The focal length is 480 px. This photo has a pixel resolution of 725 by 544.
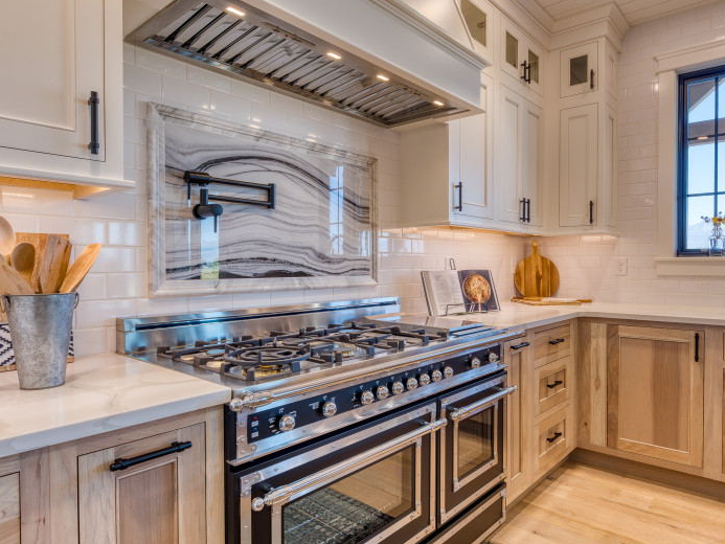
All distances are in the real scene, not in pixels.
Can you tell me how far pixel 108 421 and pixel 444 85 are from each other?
1.68m

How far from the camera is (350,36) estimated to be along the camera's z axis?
1591 millimetres

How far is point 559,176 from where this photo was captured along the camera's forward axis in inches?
126

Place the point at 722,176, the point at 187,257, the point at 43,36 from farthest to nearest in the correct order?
the point at 722,176 → the point at 187,257 → the point at 43,36

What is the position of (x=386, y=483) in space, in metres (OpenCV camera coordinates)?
(0.08, 0.68, 1.53)

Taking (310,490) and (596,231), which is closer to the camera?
(310,490)

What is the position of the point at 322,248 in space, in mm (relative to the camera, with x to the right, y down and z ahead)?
(-171, -103, 2208)

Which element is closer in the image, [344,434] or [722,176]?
[344,434]

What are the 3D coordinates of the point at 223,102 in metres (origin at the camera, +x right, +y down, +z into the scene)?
(-0.51, -0.63, 1.87)

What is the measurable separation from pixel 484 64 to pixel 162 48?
4.44ft

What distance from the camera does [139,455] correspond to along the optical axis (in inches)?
40.6

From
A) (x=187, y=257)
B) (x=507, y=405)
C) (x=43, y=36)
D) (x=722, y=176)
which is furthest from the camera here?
(x=722, y=176)

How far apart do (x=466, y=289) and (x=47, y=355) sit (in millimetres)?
1995

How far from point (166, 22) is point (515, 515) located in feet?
8.08

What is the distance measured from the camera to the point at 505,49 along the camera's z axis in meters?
2.83

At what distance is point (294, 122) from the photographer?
2098 mm

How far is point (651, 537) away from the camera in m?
2.03

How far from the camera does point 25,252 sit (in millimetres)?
1195

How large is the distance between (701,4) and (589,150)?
3.68 feet

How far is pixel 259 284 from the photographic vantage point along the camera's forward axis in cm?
196

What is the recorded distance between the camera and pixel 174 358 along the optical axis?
145cm

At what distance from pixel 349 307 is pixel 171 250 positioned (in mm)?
818

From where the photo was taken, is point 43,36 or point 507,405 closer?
point 43,36
